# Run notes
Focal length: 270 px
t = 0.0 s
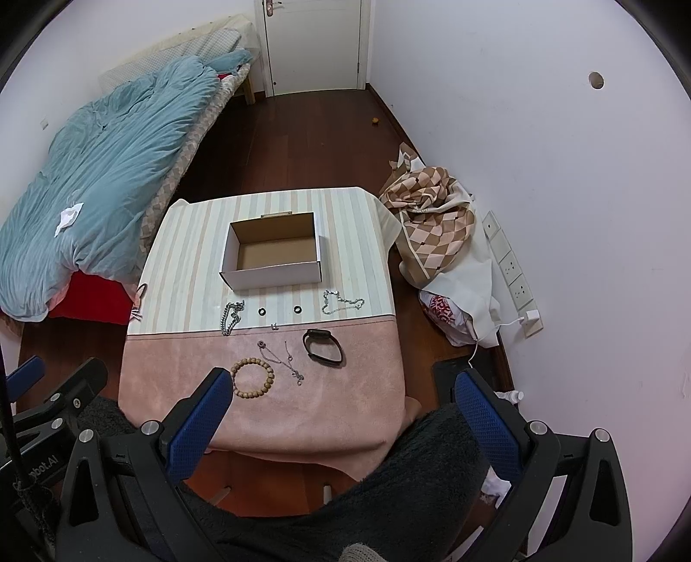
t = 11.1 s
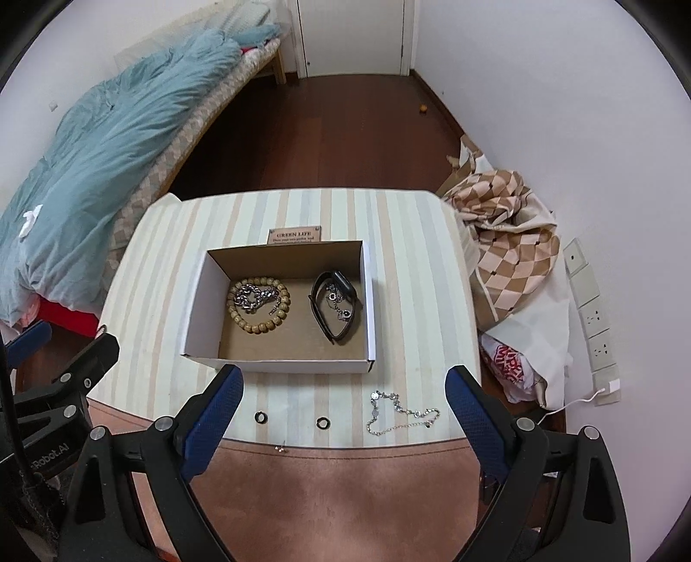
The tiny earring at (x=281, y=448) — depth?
24.3 centimeters
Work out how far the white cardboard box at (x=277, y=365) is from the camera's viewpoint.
23.4 centimeters
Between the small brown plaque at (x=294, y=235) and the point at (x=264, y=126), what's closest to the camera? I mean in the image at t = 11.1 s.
The small brown plaque at (x=294, y=235)
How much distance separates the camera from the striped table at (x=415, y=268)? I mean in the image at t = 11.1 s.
32.9 centimeters
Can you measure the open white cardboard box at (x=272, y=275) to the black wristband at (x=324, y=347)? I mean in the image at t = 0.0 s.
15.8 centimeters
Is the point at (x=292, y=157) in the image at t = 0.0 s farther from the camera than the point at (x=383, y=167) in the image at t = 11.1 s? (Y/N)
Y
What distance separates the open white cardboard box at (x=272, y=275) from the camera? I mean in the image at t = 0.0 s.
46.8 centimeters
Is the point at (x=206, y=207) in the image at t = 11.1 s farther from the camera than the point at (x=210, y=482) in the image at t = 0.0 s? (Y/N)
N
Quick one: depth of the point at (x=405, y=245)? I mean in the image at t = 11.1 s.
34.6 centimeters
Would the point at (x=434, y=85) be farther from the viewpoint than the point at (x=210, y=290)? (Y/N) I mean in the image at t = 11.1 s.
Y
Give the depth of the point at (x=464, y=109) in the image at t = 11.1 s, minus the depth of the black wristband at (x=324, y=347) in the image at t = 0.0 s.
57.3 centimeters
